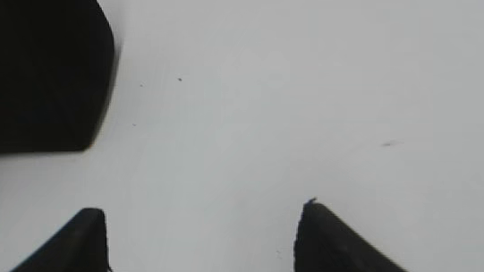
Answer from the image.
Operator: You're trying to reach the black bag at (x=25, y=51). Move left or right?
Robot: Left.
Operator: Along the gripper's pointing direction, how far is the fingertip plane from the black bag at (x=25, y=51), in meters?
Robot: 0.243 meters.
